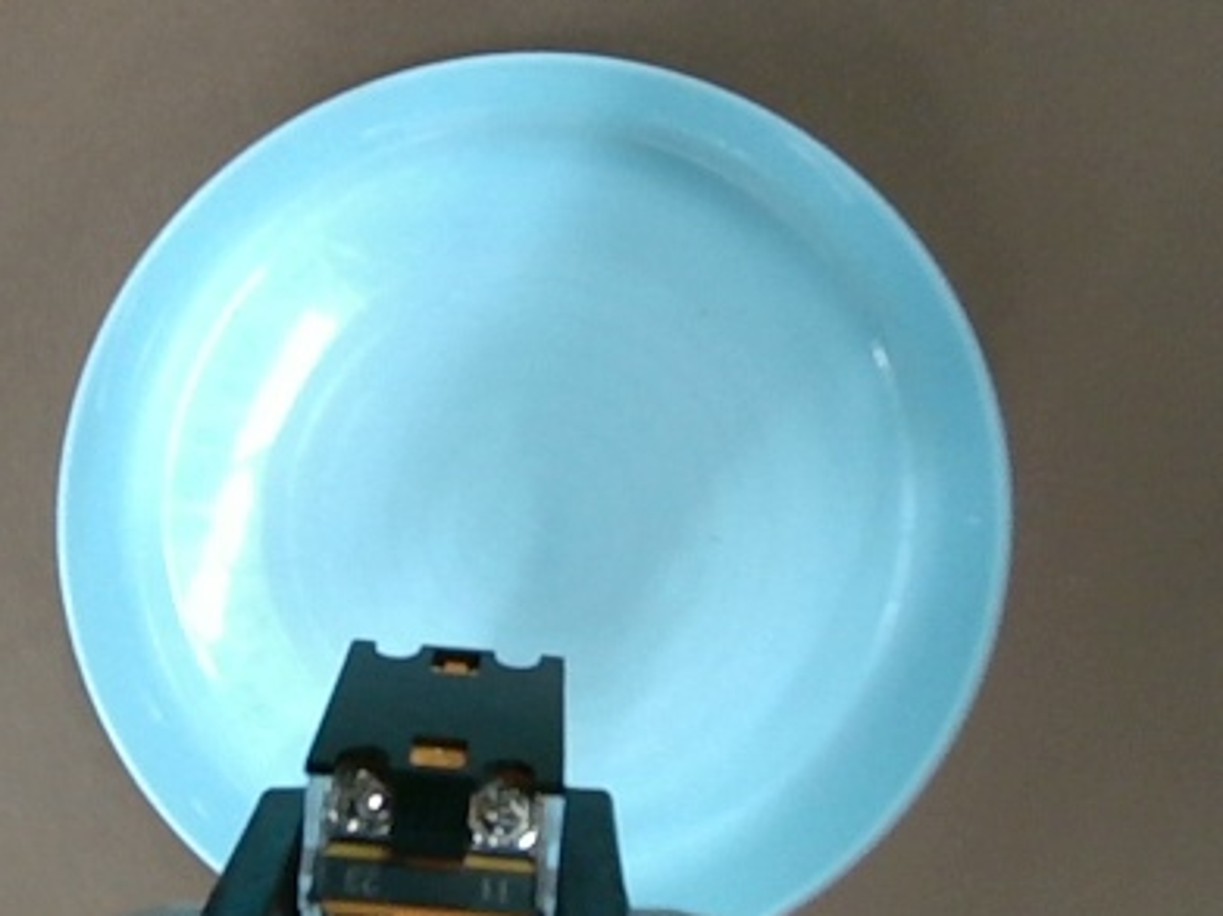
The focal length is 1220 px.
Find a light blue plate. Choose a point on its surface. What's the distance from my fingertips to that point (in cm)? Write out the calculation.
Where the fingertips would meet: pixel (431, 900), depth ≈ 16.4 cm
Light blue plate: pixel (536, 351), depth ≈ 24.3 cm
Forward = object depth - fingertip depth = 24.3 - 16.4 = 7.9 cm
Right of the fingertips ≈ 1.6 cm
Down from the fingertips ≈ -8.0 cm
Distance = √(forward² + right² + down²) = √(7.9² + 1.6² + (-8.0)²) = 11.4 cm
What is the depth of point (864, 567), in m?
0.250
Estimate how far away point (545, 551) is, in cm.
24.9
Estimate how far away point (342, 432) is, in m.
0.244
